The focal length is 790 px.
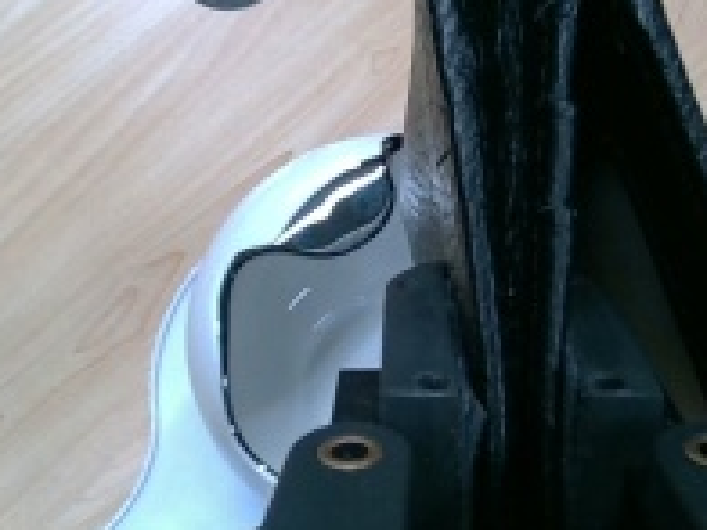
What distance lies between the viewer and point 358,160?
0.24m

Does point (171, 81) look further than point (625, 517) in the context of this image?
Yes

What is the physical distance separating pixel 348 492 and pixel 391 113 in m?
0.34

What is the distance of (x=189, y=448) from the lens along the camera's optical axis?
30.5 cm

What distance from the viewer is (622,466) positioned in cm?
7.6

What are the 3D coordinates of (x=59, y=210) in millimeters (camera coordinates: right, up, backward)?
(-132, 24, -365)

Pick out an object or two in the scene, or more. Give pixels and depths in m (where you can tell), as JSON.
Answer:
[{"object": "folded wallet", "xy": [546, 88]}, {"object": "dish", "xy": [275, 340], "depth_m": 0.248}]

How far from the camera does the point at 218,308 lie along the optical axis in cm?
22.9

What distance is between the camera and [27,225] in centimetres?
36.2

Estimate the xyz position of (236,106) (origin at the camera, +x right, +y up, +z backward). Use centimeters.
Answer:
(-5.6, 7.7, -39.1)

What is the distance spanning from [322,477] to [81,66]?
0.38 meters

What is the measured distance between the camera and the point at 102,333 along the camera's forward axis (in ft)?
1.11

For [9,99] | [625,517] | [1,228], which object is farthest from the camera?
[9,99]

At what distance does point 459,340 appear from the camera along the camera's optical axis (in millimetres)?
90

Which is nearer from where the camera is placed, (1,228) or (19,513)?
(19,513)

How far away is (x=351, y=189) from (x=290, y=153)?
151 millimetres

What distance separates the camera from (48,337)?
33.8 cm

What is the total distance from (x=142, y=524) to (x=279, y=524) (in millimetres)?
251
